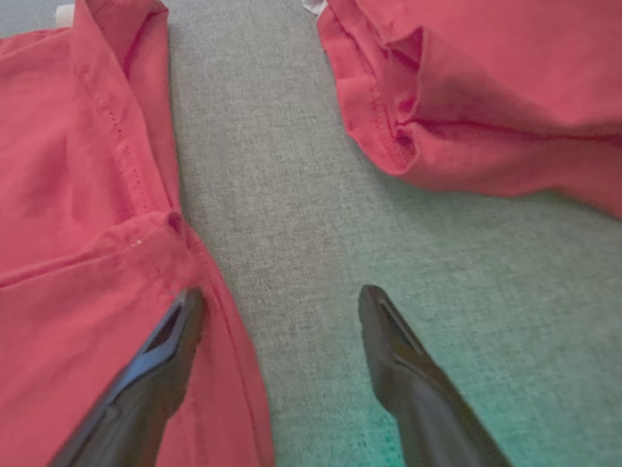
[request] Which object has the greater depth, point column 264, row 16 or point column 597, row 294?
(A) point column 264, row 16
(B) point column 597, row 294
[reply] (A) point column 264, row 16
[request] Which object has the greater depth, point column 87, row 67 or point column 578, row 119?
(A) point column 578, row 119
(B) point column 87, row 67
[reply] (B) point column 87, row 67
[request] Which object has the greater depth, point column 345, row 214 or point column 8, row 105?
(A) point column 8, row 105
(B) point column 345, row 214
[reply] (A) point column 8, row 105
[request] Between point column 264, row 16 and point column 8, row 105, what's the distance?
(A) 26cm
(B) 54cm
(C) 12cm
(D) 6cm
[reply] (C) 12cm
